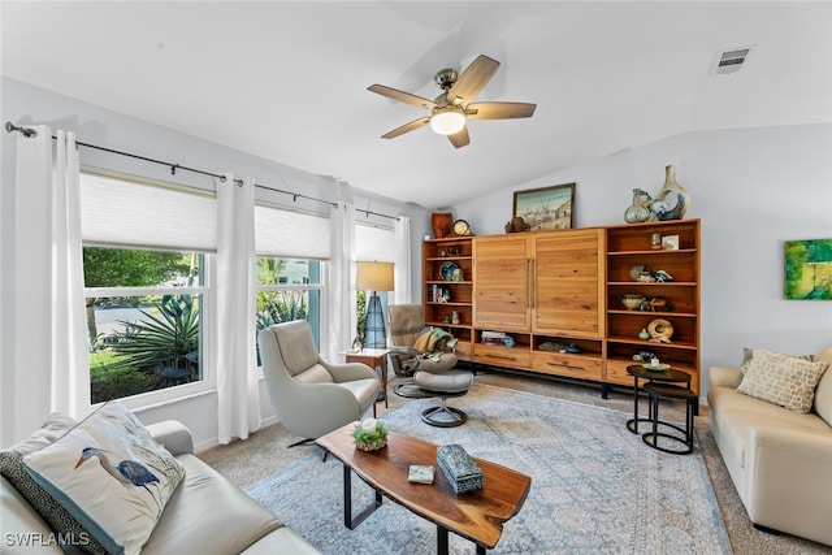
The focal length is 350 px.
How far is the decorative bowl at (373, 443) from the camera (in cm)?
181.7
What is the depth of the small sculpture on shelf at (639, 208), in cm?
371.1
